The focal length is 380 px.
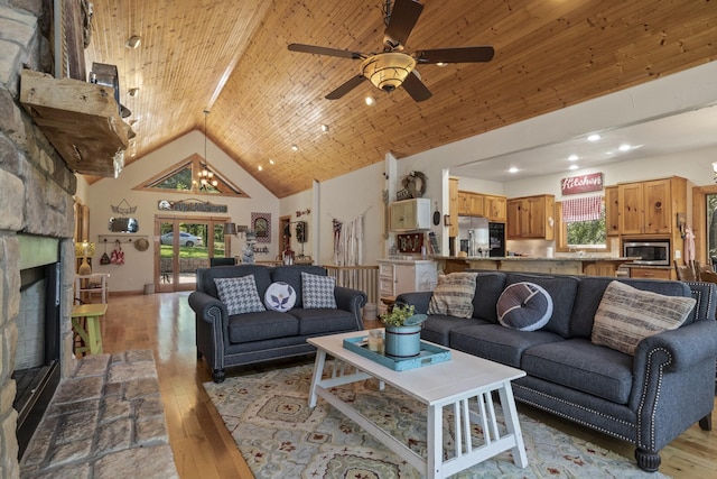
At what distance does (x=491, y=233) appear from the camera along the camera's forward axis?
7.55 m

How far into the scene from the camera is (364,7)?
157 inches

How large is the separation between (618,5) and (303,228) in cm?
786

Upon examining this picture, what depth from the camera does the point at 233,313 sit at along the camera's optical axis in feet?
11.7

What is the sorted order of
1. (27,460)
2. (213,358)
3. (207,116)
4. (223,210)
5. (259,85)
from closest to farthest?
(27,460) → (213,358) → (259,85) → (207,116) → (223,210)

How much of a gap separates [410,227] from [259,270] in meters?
2.50

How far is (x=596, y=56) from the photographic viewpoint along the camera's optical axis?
11.1ft

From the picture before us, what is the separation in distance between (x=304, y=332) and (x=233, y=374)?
2.37ft

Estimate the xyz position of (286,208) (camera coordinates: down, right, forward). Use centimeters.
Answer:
(-91, -209, 1102)

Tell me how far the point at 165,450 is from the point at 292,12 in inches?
186

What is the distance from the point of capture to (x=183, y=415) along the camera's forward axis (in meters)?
2.62

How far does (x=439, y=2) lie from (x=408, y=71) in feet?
5.17

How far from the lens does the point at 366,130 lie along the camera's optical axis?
20.0ft

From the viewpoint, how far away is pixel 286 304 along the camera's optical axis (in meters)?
3.87

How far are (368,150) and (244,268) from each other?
3487 mm

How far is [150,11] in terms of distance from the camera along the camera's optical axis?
348 centimetres

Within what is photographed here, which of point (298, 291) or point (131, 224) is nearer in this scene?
point (298, 291)

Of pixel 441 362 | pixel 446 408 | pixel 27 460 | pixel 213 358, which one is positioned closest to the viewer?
pixel 27 460

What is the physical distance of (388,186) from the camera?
20.7ft

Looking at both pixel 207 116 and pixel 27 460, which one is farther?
pixel 207 116

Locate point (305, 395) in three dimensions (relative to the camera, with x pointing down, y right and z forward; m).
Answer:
(1.20, -0.41, 2.94)

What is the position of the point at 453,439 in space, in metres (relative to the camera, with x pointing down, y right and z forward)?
(1.18, 0.56, 2.26)

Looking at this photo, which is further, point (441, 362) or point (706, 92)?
point (706, 92)
